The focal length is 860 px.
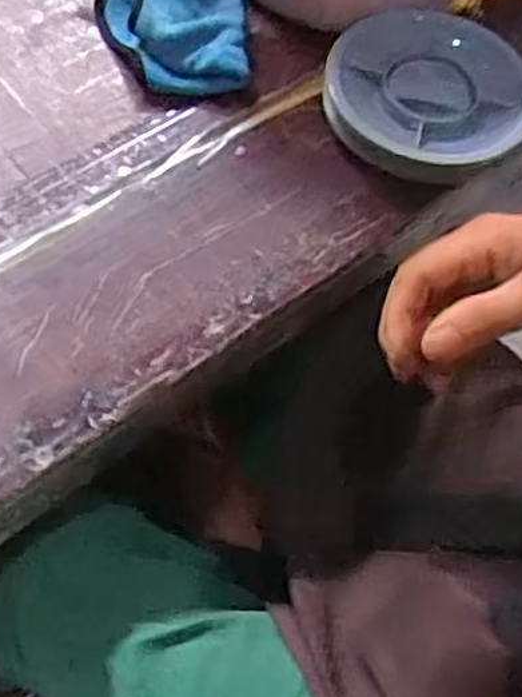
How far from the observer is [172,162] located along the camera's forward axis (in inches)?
21.87

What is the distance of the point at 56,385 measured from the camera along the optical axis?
476mm

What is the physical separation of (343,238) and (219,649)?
0.841 feet

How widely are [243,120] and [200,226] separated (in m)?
0.10

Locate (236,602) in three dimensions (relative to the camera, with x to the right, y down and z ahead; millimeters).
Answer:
(-15, 157, 547)

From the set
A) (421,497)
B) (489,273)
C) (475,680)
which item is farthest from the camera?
(421,497)

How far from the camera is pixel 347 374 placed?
65.7cm

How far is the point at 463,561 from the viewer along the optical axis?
57.1 centimetres

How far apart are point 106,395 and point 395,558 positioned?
0.763ft

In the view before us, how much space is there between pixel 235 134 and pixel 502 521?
12.10 inches

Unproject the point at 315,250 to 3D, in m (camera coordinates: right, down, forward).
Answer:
(0.034, -0.062, 0.535)

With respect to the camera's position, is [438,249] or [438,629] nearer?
[438,249]

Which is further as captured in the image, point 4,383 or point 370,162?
point 370,162

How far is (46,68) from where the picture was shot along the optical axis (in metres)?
0.59

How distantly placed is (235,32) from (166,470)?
12.92 inches

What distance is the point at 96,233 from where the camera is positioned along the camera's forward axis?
52.0 cm

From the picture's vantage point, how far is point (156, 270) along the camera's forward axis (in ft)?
1.69

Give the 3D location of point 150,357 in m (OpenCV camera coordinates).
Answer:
(-0.063, 0.005, 0.492)

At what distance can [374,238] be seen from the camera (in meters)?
0.55

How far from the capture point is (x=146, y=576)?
0.54 meters

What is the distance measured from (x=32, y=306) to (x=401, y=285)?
0.22 m

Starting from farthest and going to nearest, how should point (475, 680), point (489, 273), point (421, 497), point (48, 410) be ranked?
point (421, 497) → point (475, 680) → point (48, 410) → point (489, 273)

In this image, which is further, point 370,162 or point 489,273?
point 370,162
